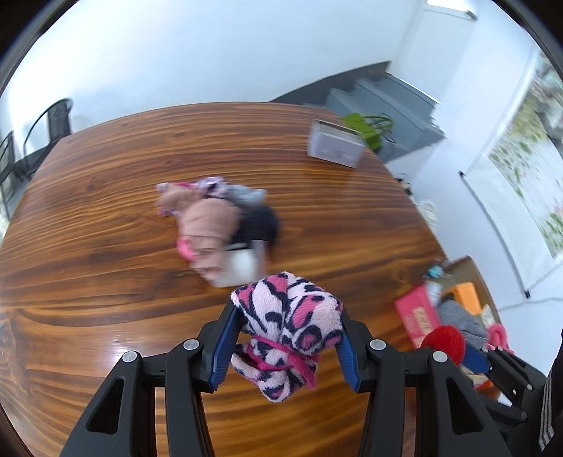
[request] What depth does the camera see the pink leopard-print plush located at [287, 316] at? A rough figure will do. Tell me briefly.
[reply] Roughly 0.09 meters.
[request] Now find how far the spot at [371, 127] is from the spot at [429, 359]. A rough figure will do. Tell me briefly.
[reply] Close to 1.27 meters.
[request] Given the spot at [365, 298] and the spot at [429, 359], return the one farther from the camera. Tell me briefly.
[reply] The spot at [365, 298] is more distant.
[request] Quick one: depth of the broad wooden table located at [106, 246]? A rough figure will do. Tell me briefly.
[reply] Roughly 0.23 meters.
[request] Not the pixel distance, the real one: how far is the broad wooden table located at [106, 246] from the pink leopard-print plush located at [287, 316]? A rough figure will do. Tell me briefly.
[reply] Roughly 0.29 meters in a straight line.
[request] The spot at [371, 127] — depth? A rough figure will do. Tell me briefly.
[reply] 1.02 meters.
[request] Let me check the distance from the spot at [201, 97] to the spot at [156, 139]. A rough figure will do. Tell me briefly.
[reply] roughly 1.44 meters
